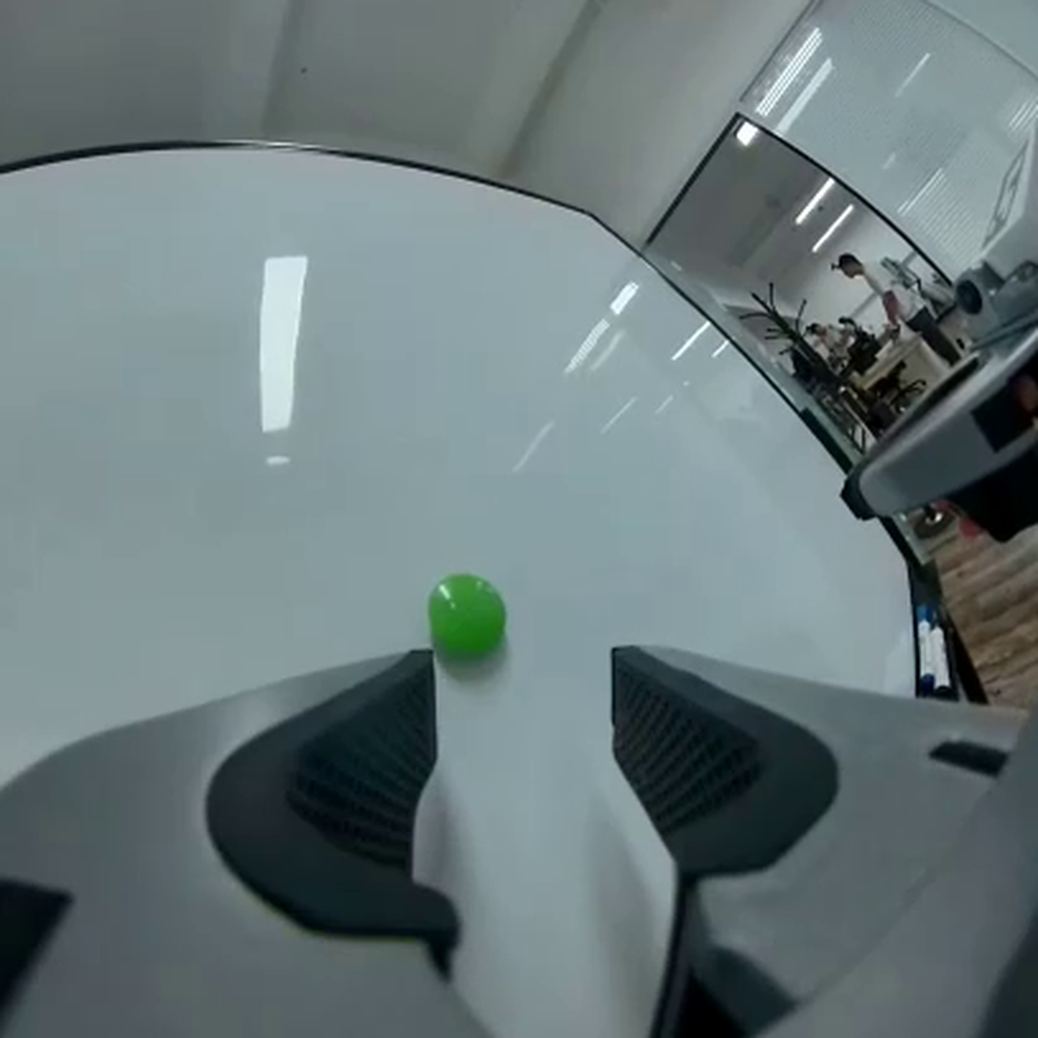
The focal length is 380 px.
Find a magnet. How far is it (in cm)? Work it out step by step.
Location: (467, 618)
Endpoints: (467, 575), (467, 661)
Apparent size = 661 − 575 = 86 px
True size ≈ 3.2 cm
Distance from the camera = focal length × true size ÷ apparent size = 380 × 3.2 ÷ 86 = 14.1 cm
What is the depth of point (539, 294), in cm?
34.3
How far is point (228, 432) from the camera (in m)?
0.138
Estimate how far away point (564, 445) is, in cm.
22.9
